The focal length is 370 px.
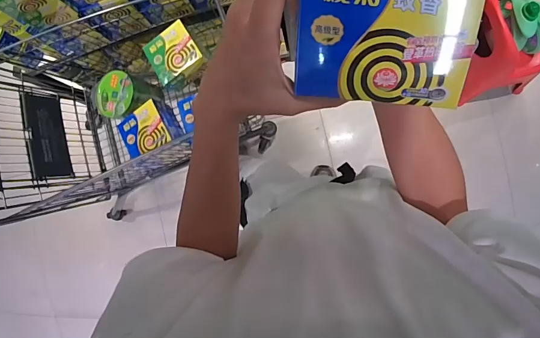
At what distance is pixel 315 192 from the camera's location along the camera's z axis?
20.16 inches

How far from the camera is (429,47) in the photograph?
239mm

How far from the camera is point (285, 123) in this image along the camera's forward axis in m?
1.572

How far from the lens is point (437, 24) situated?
22.7 cm

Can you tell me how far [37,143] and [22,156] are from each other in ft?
0.230

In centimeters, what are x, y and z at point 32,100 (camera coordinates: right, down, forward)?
(-71.3, -17.7, 92.9)

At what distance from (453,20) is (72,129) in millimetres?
1134

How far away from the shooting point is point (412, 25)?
0.757ft

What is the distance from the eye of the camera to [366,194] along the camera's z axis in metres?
0.469

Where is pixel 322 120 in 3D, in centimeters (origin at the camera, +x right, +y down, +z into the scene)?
(22.6, -20.7, 156.8)

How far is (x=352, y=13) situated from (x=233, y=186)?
223 mm

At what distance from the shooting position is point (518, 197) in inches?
55.76

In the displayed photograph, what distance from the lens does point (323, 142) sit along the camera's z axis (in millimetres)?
1553

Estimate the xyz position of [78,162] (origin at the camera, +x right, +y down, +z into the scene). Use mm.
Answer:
(-593, -4, 1043)

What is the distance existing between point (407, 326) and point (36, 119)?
106.2cm

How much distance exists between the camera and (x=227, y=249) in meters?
0.429

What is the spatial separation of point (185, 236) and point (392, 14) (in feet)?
1.039

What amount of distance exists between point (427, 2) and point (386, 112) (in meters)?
0.198
